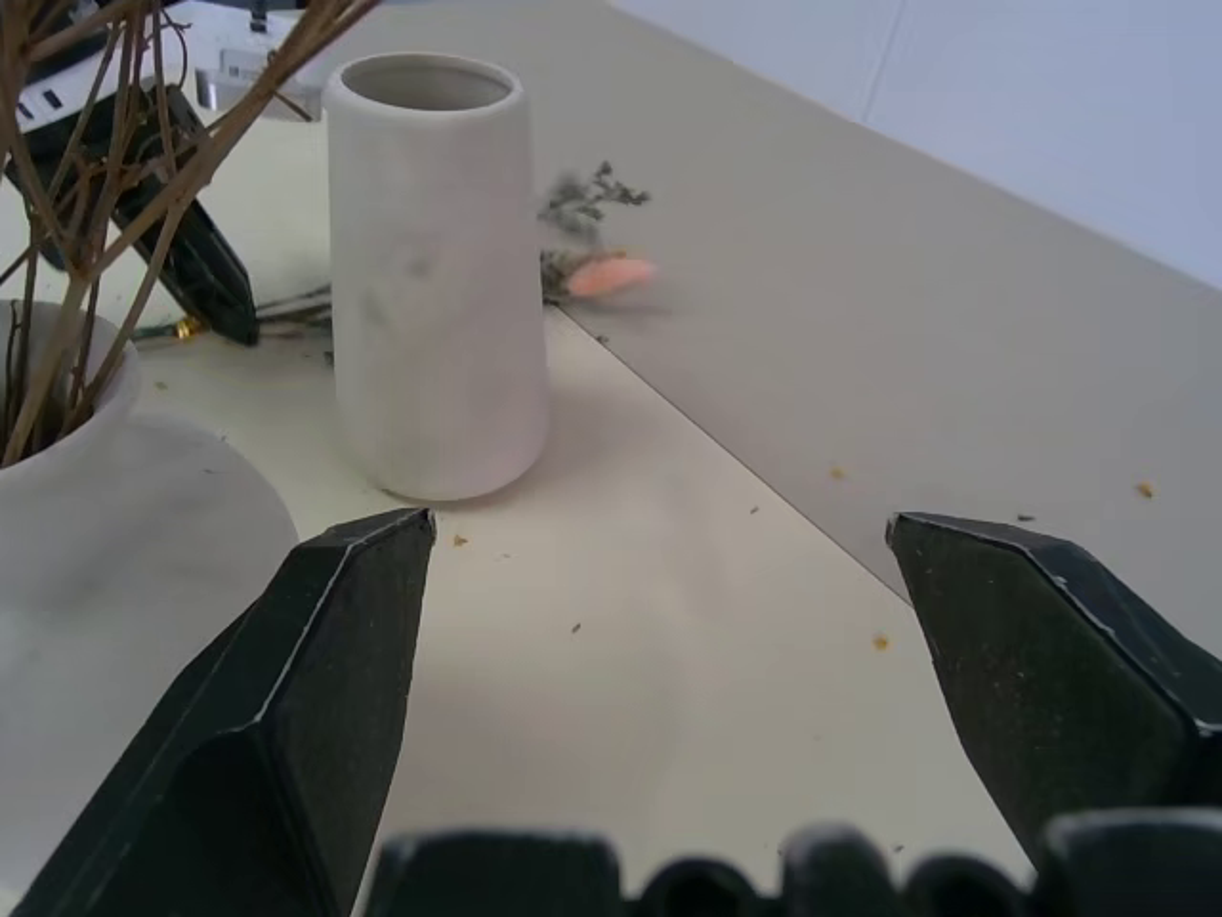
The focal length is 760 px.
### Measured side to side, is the tall vase at 434,243 larger than 4 inches? (yes/no)
No.

### Depth to the tall vase at 434,243, please. [inches] Tell me briefly.
9 inches, roughly.

### How long is the tall vase at 434,243 in reality (inches)? Tell me briefly.
Somewhere around 6 inches.

